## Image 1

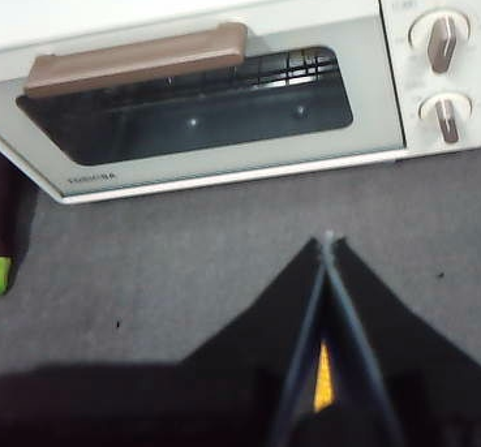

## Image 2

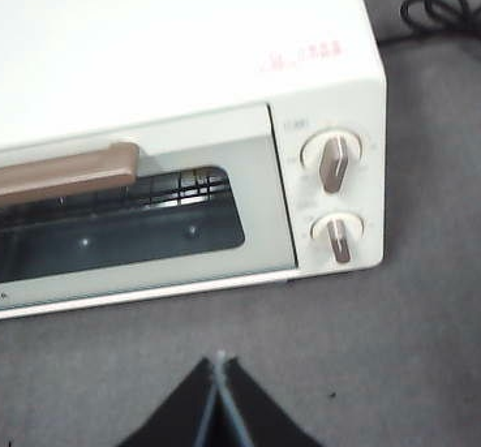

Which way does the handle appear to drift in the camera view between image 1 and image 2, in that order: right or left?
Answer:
Left.
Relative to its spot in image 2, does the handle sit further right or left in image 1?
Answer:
Right.
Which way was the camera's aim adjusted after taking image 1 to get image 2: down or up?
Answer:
Up.
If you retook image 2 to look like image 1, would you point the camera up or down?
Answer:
Down.
